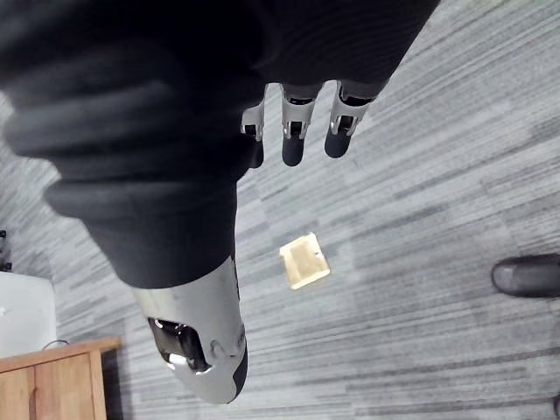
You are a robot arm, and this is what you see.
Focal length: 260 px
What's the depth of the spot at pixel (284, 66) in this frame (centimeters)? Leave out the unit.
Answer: 6.4
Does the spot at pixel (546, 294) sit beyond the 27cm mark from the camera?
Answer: yes
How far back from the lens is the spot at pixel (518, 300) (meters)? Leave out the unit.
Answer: 0.490
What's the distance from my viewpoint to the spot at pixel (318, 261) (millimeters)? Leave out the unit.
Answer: 664
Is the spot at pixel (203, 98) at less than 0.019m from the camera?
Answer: no
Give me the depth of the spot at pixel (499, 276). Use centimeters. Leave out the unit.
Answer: 49.3
